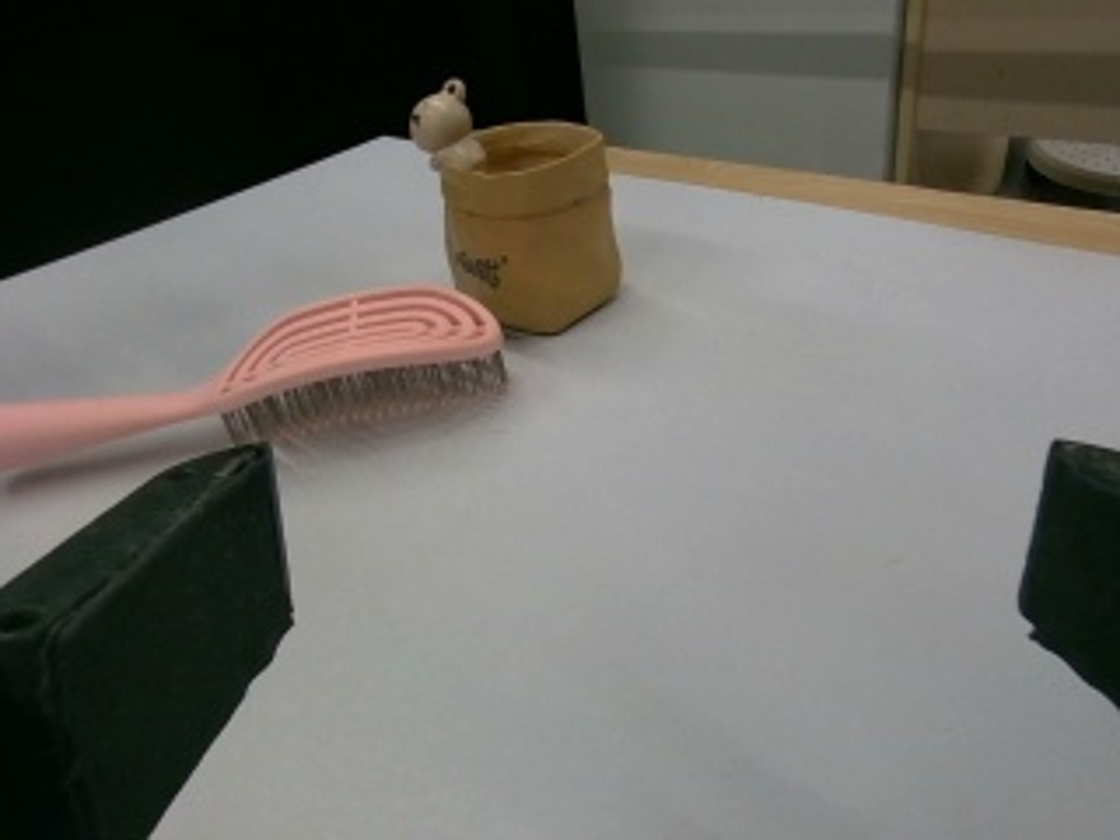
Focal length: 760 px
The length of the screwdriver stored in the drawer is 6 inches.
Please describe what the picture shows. The picture shows a pink hairbrush and a tan, sack-shaped pot with a small animal figure on its rim resting on a white surface, with two dark gripper fingers in the foreground.
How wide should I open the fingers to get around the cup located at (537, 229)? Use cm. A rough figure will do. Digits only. 8
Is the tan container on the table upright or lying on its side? It is upright.
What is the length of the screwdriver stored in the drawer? 6 inches
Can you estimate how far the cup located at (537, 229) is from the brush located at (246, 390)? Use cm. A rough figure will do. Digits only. 13
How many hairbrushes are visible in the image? There is one hairbrush visible.
